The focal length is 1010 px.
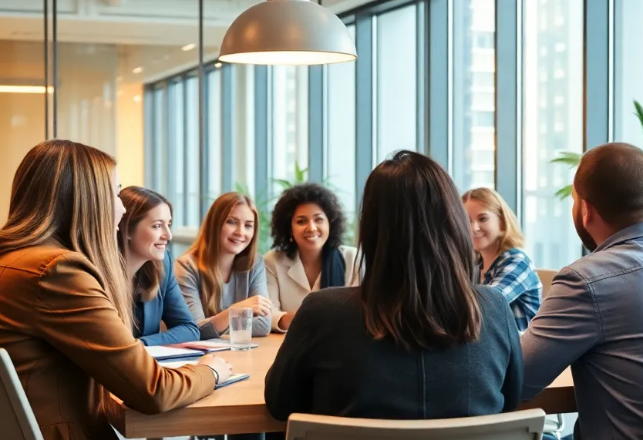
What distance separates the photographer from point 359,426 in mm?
1592

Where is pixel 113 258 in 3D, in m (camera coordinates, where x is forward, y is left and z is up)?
(2.20, 0.45, -0.08)

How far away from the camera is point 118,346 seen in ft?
6.59

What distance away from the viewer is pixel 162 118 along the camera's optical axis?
24.1 ft

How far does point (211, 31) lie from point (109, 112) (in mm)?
937

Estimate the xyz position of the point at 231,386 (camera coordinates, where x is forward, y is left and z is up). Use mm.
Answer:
(2354, 209, -388)

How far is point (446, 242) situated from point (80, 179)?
793 mm

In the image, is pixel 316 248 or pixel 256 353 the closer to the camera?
pixel 256 353

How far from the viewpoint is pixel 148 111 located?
23.9 ft

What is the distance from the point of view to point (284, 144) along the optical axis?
7796mm

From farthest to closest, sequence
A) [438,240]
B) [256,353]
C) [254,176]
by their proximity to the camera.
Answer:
[254,176] > [256,353] > [438,240]

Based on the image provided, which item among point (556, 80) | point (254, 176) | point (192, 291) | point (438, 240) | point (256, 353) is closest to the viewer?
point (438, 240)

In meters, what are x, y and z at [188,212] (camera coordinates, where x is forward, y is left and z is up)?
(7.48, 0.97, 0.05)

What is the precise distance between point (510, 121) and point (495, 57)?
45 centimetres

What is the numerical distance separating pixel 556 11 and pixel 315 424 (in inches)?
207

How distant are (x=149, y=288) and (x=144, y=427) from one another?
133 cm

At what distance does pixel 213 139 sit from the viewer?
7.44 metres

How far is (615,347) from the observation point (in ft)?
6.79

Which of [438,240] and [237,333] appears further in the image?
[237,333]

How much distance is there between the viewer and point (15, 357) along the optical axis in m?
2.03

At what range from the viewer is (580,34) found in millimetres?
6119

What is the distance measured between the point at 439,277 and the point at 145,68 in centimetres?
570

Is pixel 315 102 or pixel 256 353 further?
pixel 315 102
